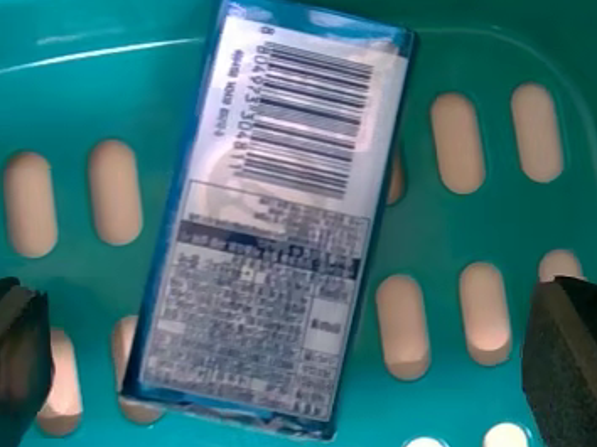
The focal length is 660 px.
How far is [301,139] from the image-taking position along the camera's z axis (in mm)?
119

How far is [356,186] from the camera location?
11.8 cm

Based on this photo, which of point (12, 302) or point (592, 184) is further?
point (592, 184)

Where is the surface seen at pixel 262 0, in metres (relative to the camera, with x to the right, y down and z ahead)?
(-0.006, -0.041, 0.122)

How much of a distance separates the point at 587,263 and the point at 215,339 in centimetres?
8.2

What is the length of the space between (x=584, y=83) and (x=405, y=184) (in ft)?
0.145

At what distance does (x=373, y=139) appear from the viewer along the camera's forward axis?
4.68 inches

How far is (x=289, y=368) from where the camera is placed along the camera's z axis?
117mm

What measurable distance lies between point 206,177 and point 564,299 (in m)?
0.065

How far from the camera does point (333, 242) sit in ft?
0.387

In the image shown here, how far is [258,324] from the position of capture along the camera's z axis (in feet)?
0.386

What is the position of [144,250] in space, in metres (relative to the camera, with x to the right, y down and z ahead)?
(-0.032, 0.006, 0.141)

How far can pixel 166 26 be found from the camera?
0.449 feet

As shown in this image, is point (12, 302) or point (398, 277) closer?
point (12, 302)

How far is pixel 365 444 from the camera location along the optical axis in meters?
0.138

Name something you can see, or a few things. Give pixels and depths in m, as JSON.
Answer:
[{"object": "blue box", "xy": [277, 206], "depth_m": 0.118}]

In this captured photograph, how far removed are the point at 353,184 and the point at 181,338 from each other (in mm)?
41
